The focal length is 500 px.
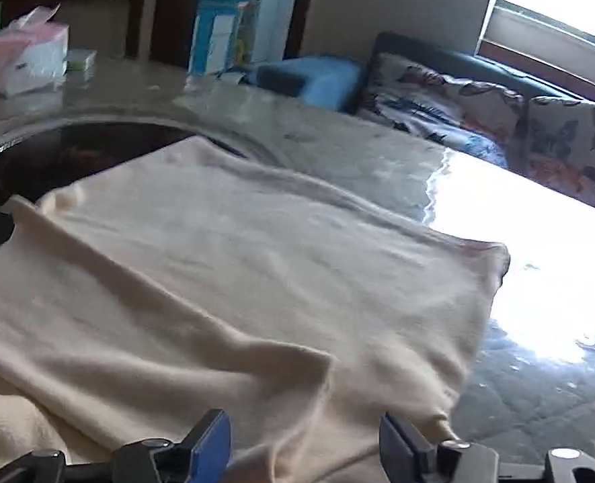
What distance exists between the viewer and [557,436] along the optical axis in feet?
0.692

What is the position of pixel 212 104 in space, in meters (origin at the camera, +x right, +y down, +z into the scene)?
(-0.103, -0.168, 0.589)

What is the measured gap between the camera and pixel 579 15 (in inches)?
90.90

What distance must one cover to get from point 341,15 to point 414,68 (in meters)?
0.493

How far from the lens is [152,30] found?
2.536 meters

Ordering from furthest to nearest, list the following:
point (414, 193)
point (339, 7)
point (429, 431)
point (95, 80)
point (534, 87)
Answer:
1. point (339, 7)
2. point (534, 87)
3. point (95, 80)
4. point (414, 193)
5. point (429, 431)

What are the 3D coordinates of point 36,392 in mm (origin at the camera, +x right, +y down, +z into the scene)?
(-102, 56, 168)

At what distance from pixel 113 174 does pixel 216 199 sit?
0.083 meters

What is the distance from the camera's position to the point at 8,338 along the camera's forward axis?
0.623 ft

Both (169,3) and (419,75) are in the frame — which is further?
(169,3)

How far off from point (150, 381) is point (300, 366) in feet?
0.200

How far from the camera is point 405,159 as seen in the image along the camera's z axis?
1.777ft

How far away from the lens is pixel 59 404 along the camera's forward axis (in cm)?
16.8

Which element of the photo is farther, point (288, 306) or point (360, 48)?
point (360, 48)

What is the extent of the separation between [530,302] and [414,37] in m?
2.026

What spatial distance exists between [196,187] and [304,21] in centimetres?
210.5

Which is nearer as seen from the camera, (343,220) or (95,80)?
(343,220)

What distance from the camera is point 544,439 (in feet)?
0.683

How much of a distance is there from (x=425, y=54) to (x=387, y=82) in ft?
0.802

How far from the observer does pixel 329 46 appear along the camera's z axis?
7.268 feet

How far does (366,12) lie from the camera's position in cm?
209.9

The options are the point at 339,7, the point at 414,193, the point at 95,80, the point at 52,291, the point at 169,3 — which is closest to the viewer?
the point at 52,291

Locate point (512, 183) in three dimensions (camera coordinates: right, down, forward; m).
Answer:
(0.254, -0.074, 0.555)
